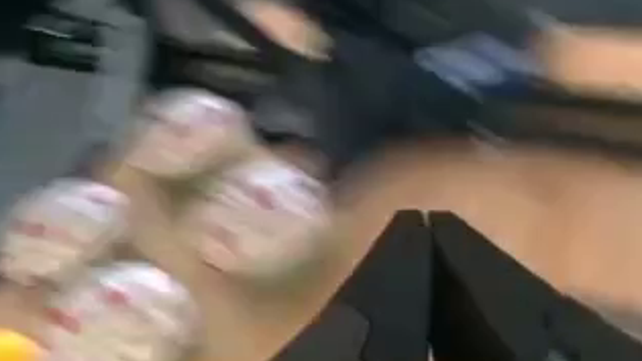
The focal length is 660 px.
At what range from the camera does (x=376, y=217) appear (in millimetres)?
689

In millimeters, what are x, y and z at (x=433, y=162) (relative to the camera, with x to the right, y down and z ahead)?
(125, -21, 735)

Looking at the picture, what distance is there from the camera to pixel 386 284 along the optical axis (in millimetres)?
77

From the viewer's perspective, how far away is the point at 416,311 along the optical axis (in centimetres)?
7.1

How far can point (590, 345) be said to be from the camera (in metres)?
0.063

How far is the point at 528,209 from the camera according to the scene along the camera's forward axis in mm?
657

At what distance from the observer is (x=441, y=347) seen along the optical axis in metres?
0.089

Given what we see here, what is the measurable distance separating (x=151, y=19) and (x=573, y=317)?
0.851m

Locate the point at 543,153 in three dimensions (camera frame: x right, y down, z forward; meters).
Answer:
(0.244, -0.030, 0.719)

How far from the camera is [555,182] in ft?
2.238

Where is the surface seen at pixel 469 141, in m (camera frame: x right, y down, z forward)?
(0.168, -0.044, 0.743)

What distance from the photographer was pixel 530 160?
713 mm

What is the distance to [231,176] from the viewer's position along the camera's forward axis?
67.7 centimetres

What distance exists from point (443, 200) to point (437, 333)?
608 mm
